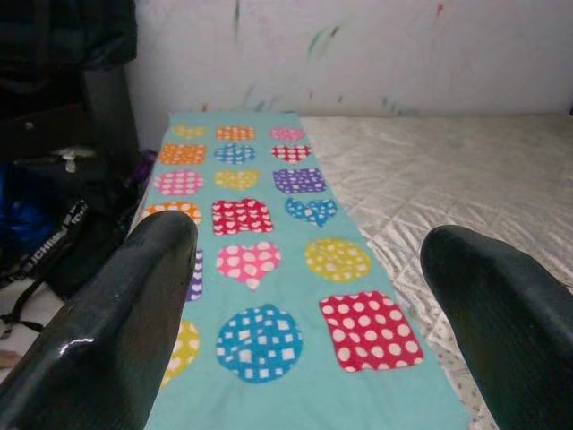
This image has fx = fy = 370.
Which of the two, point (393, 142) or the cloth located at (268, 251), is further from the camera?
point (393, 142)

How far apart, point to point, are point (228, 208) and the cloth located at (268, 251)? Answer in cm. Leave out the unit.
17.6

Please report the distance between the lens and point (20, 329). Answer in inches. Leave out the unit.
39.6

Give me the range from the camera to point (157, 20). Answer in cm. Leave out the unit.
120.0

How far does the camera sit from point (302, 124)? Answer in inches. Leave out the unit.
53.0

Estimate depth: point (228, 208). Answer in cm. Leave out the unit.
84.0

